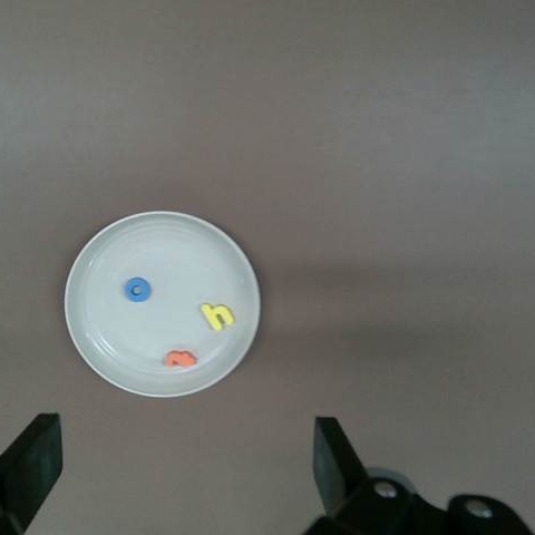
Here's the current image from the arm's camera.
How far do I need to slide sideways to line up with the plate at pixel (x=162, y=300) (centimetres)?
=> left: 4.8
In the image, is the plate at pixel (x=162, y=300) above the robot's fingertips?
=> yes
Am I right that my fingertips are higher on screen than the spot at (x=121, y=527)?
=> yes
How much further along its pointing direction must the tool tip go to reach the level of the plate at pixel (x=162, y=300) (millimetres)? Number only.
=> 300
